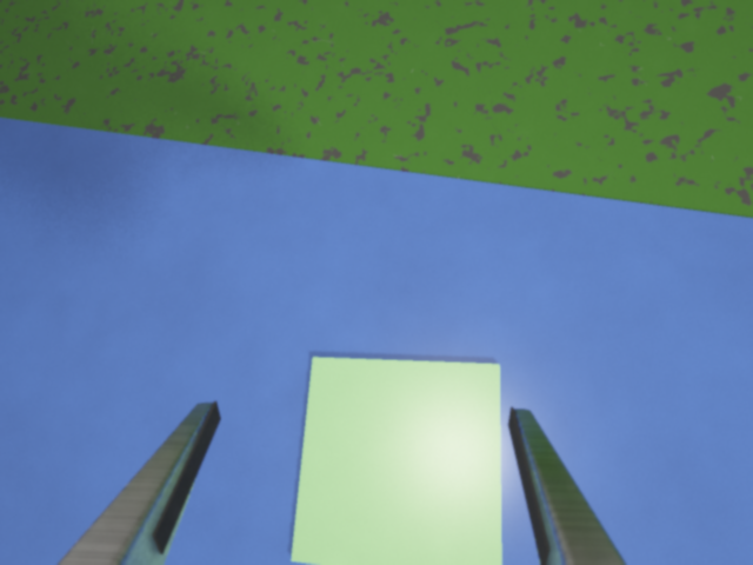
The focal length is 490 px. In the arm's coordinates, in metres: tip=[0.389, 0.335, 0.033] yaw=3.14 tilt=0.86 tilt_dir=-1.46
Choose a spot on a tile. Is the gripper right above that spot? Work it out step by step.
Tile: at (400, 464)
Going straight down, the gripper lands at: (410, 428)
Error right in the picture ≈ -0.005 m
Error up in the picture ≈ -0.015 m
Picture right, in the arm's axes = (cos(yaw), sin(yaw)) = (cos(3.14), sin(3.14)) = (-1.000, 0.002)
Picture up, in the arm's axes = (-sin(yaw), cos(yaw)) = (-0.002, -1.000)
Move = error right × picture right + error up × picture up = -0.005 × (-1.000, 0.002) + (-0.015) × (-0.002, -1.000) = (0.005, 0.015) m
Target = tip + move = (0.389, 0.335) + (0.005, 0.015) = (0.394, 0.350) m
Distance to move = √(0.005² + 0.015²) = 0.016 m
Lined up (within 0.02 m)? 0.016 < 0.02, so yes
